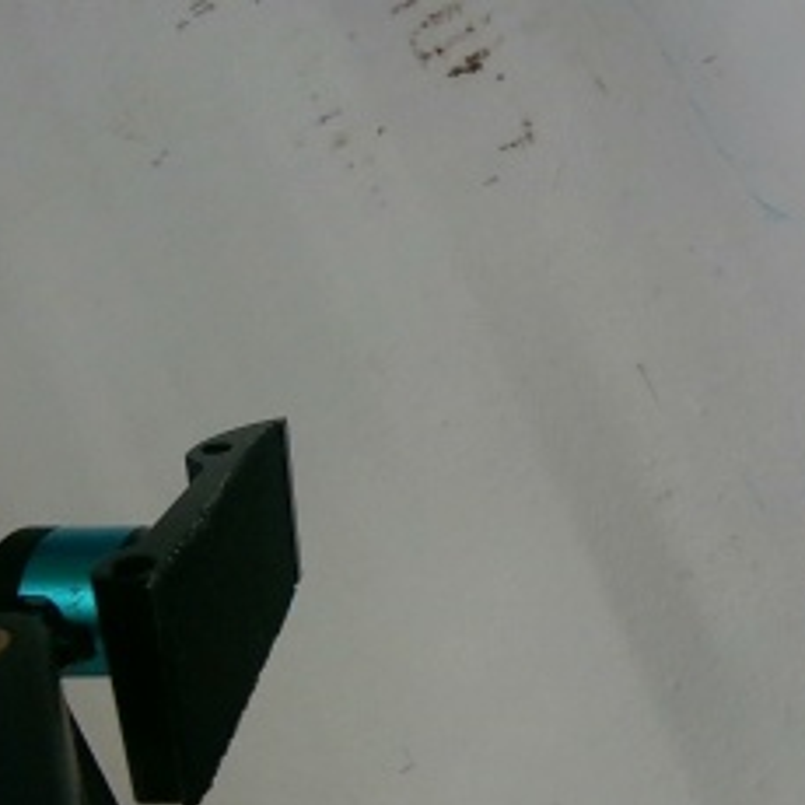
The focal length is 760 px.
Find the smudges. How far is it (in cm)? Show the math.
Location: (446, 43)
Edge pixels: (411, 38), (498, 38)
Apparent span = 498 - 411 = 87 px
Physical span ≈ 3.2 cm
Depth = focal length × physical span / apparent span = 760 × 3.2 / 87 = 28.0 cm
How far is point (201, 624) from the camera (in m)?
0.075
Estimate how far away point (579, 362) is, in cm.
26.6
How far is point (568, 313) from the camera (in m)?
0.268
